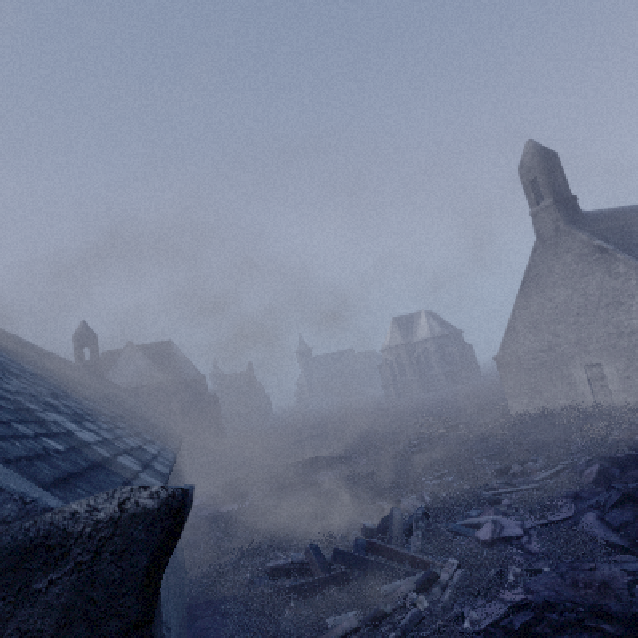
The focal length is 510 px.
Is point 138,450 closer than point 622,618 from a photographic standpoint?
No

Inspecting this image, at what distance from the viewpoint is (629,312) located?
807 inches

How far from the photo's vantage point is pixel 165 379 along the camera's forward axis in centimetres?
4900

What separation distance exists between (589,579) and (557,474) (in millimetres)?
7483

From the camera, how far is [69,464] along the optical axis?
4375mm

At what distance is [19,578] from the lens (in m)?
1.71

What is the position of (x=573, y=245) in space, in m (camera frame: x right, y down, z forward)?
(11.47, -3.37, 22.69)

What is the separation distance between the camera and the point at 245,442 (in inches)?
2300

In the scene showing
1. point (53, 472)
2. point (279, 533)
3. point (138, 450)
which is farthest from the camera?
point (279, 533)

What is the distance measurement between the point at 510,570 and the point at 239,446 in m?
47.4

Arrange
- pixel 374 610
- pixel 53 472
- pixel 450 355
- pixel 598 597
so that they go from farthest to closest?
1. pixel 450 355
2. pixel 374 610
3. pixel 598 597
4. pixel 53 472

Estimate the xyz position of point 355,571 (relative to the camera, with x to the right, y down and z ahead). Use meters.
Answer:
(0.66, 4.41, 9.42)

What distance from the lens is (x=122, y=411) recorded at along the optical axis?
15483 millimetres

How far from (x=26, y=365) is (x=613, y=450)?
14819 mm

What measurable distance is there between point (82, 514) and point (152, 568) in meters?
0.30

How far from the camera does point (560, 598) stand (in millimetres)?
6423

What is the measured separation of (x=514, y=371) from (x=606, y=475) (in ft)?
58.3

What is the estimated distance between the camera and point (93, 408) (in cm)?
1071

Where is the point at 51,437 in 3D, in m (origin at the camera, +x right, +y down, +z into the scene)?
(-2.55, 1.11, 5.04)

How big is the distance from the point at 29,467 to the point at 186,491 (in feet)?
7.36

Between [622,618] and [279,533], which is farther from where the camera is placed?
[279,533]

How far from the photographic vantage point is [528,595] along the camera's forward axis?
712 centimetres
